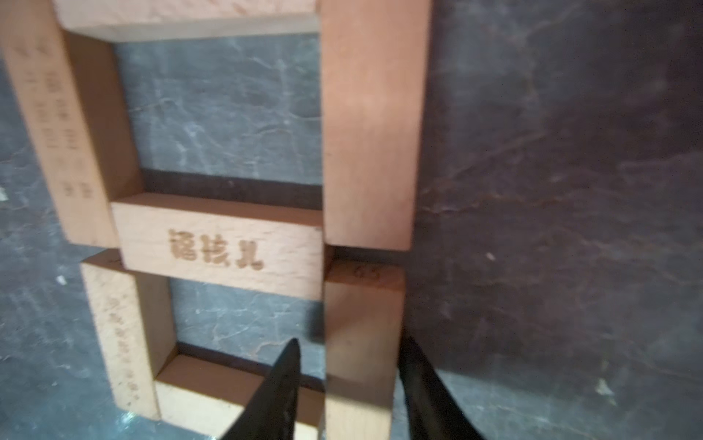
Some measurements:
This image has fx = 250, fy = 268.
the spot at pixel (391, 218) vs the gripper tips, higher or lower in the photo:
Higher.
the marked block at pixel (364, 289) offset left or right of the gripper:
Right by 0.5 cm.
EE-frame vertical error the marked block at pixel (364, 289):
Up by 3.6 cm.
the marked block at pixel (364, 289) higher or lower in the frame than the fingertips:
Higher.
